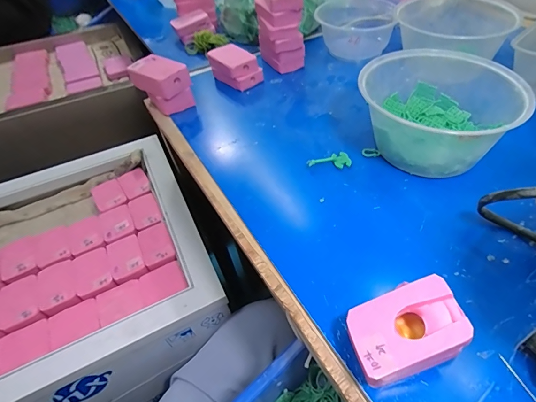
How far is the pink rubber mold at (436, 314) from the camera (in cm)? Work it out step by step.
Edge pixels: (355, 353), (461, 308)
True span: about 7.7 cm
Span in pixels = sqrt((461 - 355)^2 + (353 - 308)^2) = 115 px
Focal length: about 350 px
Distance from the camera = focal length * true span / span in pixels = 350 * 7.7 / 115 = 23.4 cm
